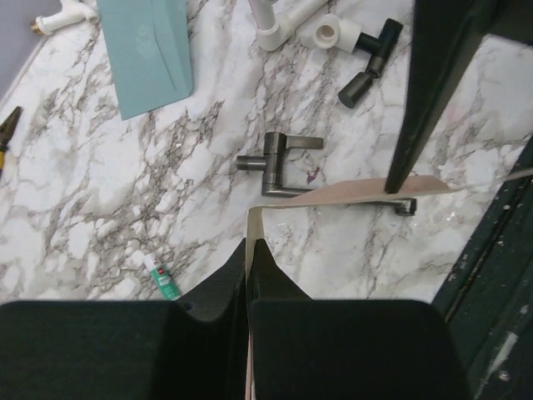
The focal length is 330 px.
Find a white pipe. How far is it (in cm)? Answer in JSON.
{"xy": [334, 31], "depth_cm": 41.2}
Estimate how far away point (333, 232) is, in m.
0.427
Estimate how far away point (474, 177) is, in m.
0.409
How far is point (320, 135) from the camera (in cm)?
44.5
